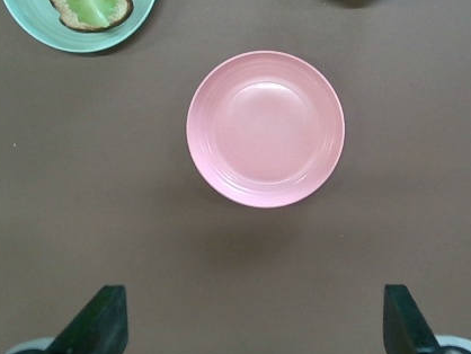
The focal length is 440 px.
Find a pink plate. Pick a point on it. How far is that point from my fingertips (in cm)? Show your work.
Where the fingertips would meet: at (256, 295), depth: about 16.4 cm
Pink plate: at (264, 130), depth: about 57.3 cm
Ahead = object depth - fingertip depth = 57.3 - 16.4 = 40.9 cm
Right of the fingertips: about -1.6 cm
Down from the fingertips: about -6.2 cm
Distance = sqrt(ahead^2 + right^2 + down^2) = sqrt(40.9^2 + (-1.6)^2 + (-6.2)^2) = 41.4 cm
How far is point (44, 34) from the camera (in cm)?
54.9
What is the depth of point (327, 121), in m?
0.559
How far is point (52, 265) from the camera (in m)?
0.592
